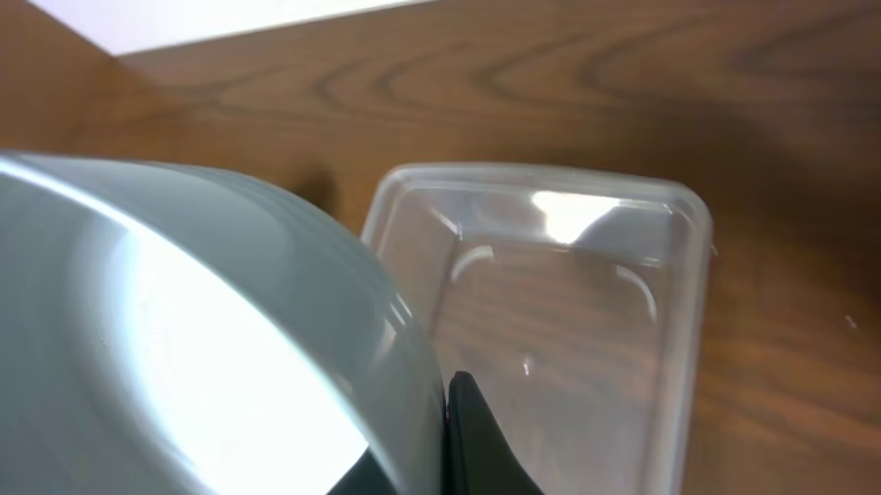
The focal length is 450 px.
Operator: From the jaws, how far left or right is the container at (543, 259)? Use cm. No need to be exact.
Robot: right by 8 cm
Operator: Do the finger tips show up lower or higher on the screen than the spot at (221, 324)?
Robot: lower
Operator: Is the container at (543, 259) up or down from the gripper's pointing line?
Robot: down
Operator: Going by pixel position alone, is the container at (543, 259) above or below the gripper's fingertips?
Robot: above
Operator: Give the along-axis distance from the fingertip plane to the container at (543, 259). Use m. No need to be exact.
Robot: approximately 0.22 m
